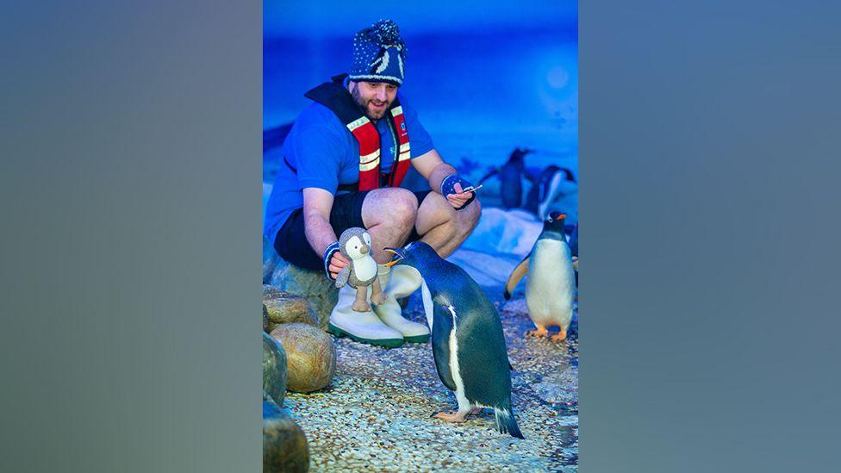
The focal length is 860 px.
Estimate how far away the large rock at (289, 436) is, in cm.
305.1
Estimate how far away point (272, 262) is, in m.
3.473
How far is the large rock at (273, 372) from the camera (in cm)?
315.4
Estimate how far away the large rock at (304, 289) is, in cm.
345.1
